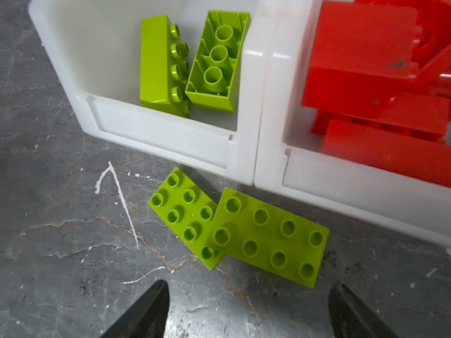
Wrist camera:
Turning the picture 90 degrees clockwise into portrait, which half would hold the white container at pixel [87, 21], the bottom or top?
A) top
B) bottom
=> A
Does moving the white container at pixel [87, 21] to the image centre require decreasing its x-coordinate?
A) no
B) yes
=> A
